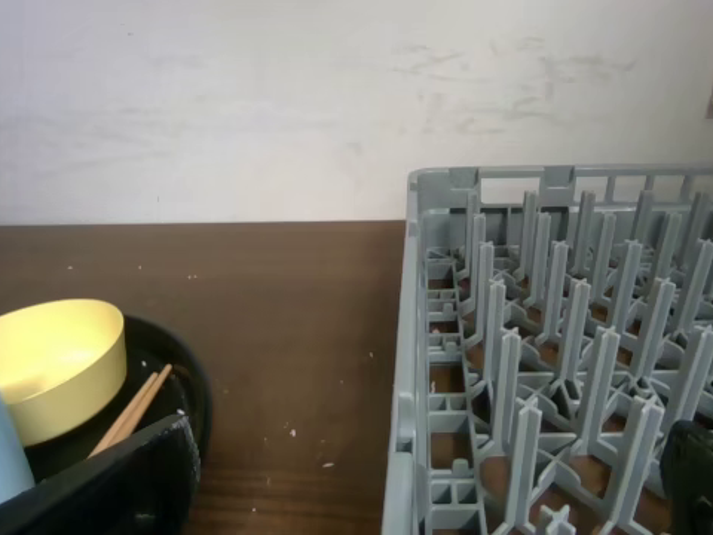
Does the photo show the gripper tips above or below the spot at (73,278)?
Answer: In the photo, the gripper tips are below the spot at (73,278).
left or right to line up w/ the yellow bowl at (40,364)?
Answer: I'm going with left.
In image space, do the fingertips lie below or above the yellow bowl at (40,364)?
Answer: The fingertips appear below the yellow bowl at (40,364) in the frame.
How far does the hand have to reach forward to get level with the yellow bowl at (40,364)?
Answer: The yellow bowl at (40,364): 22.7 cm.
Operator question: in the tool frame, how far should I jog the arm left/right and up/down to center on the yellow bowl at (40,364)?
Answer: Go 29.3 cm left and 14.9 cm down.
